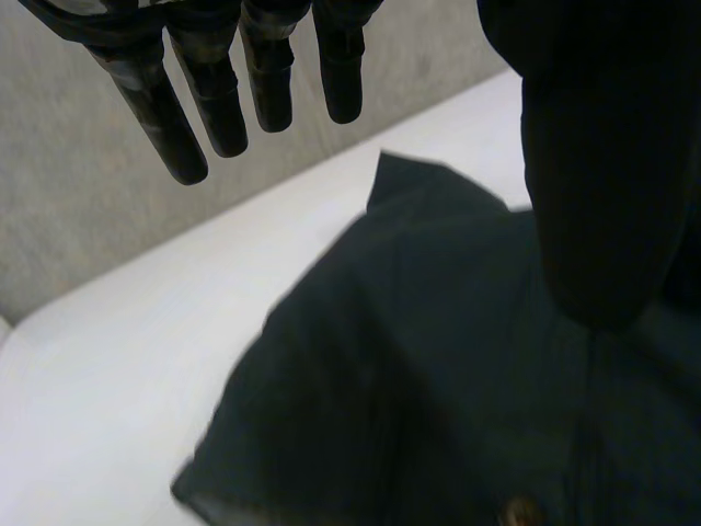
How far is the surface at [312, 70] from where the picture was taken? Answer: approximately 67.5 cm
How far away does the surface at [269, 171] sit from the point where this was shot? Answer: approximately 71.1 cm
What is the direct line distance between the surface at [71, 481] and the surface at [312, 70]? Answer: approximately 61.1 cm
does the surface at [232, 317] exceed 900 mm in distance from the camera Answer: no
